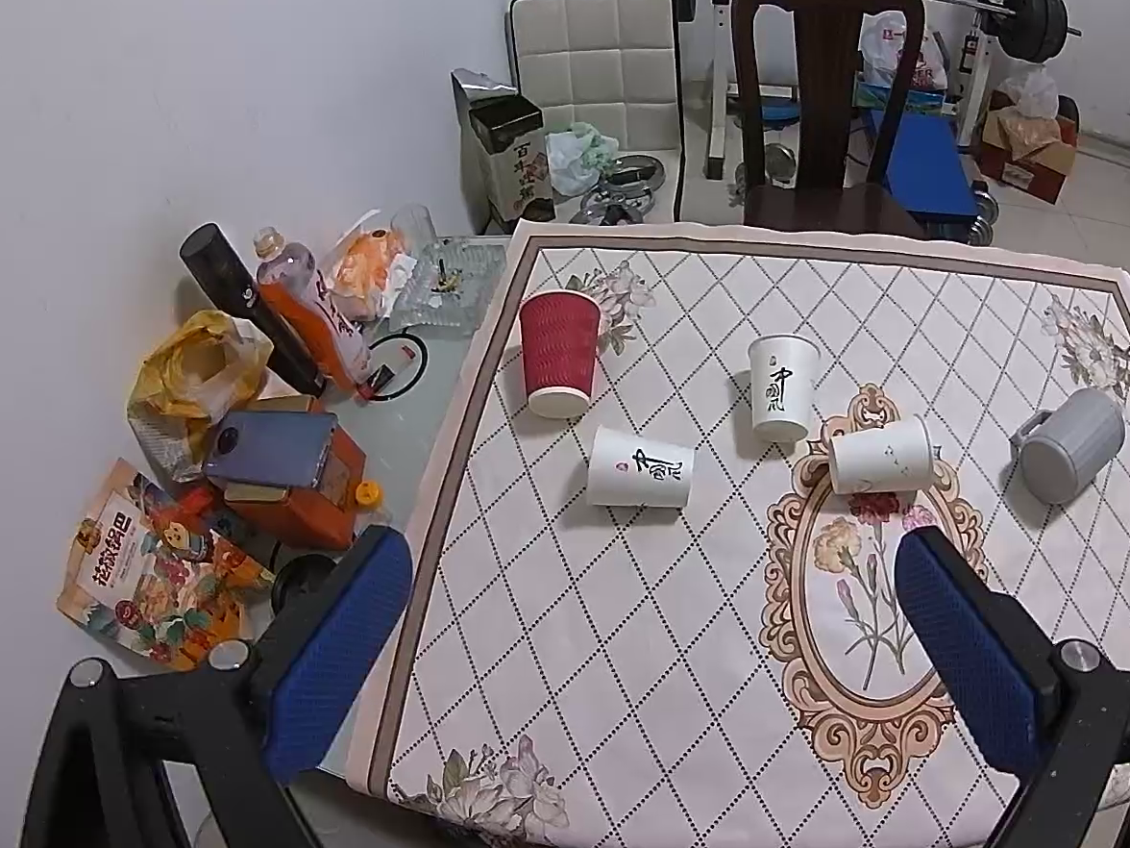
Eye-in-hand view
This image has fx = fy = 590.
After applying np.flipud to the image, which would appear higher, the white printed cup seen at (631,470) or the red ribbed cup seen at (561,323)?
the white printed cup
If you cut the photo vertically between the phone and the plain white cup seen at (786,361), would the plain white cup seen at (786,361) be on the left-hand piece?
no
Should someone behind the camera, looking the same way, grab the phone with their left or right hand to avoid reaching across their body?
left
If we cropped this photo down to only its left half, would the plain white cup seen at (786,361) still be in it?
no
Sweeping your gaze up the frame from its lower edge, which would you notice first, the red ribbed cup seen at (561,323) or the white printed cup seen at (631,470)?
the white printed cup
